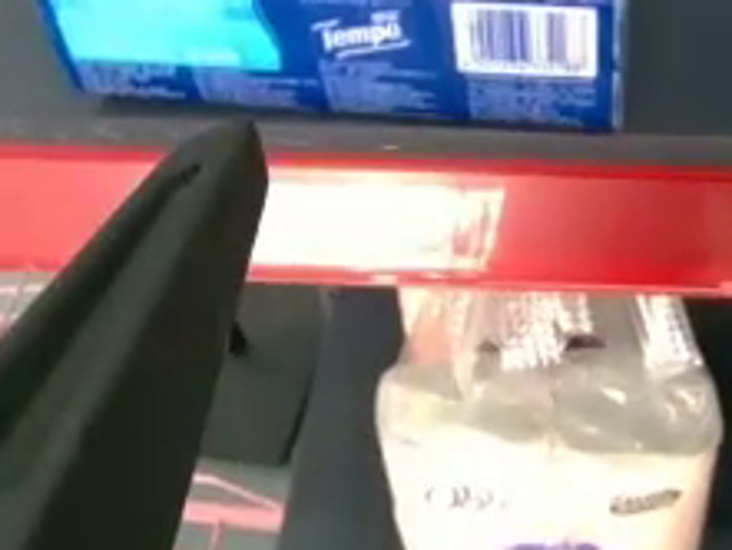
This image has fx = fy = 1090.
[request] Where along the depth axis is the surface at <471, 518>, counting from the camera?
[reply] The camera is 57.9 cm from the surface at <471, 518>.
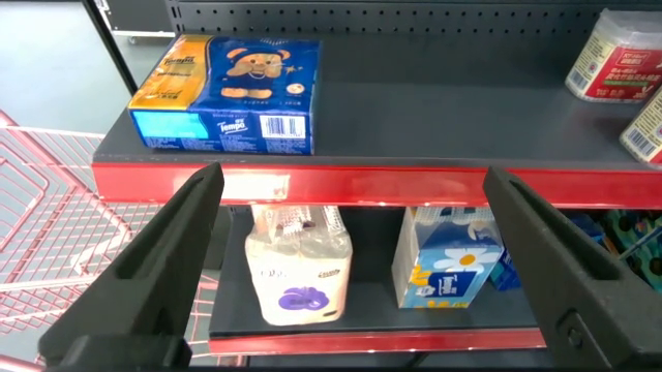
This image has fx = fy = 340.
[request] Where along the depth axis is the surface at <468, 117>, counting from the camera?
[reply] The camera is 39.1 cm from the surface at <468, 117>.
